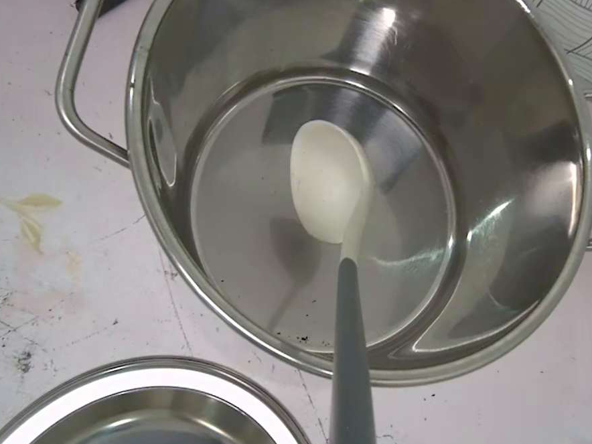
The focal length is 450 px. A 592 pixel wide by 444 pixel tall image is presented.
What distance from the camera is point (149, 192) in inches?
8.53

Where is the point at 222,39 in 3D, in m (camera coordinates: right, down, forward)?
(-0.050, -0.119, 0.323)

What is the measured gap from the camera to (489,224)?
0.362m

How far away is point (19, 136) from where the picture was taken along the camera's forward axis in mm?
389

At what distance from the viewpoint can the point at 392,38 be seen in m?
0.368

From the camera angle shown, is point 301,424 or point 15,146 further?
point 15,146

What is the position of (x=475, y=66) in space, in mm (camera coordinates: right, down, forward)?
(139, -112, 331)

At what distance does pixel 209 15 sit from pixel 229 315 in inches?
7.07

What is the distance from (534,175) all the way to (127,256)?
0.314m

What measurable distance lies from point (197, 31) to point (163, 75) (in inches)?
1.58

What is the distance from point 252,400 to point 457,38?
30.4 centimetres

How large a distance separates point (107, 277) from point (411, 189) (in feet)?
0.872

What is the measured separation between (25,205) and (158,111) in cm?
18.3

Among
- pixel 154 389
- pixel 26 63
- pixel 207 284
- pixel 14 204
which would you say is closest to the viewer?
pixel 207 284

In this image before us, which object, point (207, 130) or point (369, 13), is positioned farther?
point (207, 130)

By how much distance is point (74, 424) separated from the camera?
337 mm

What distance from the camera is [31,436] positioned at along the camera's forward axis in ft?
1.096

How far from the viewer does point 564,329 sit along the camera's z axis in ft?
1.313

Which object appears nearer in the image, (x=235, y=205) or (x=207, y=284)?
(x=207, y=284)

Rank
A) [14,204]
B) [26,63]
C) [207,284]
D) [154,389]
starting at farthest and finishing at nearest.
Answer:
[26,63], [14,204], [154,389], [207,284]

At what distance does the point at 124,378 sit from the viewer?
0.352 meters

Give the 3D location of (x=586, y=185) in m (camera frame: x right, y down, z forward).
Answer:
(0.173, -0.020, 0.247)

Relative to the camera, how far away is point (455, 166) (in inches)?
16.10
